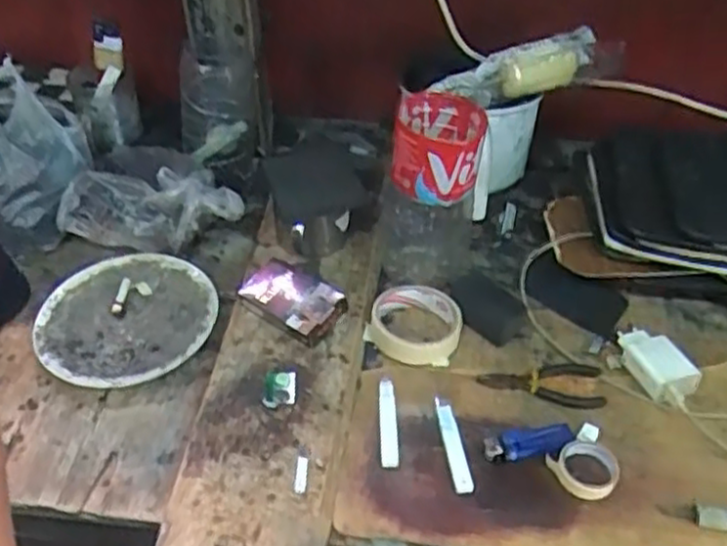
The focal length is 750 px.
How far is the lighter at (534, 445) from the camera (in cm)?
65.2
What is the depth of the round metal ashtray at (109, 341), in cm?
74.2
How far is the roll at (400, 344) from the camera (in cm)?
74.3
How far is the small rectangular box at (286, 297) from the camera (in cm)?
74.6
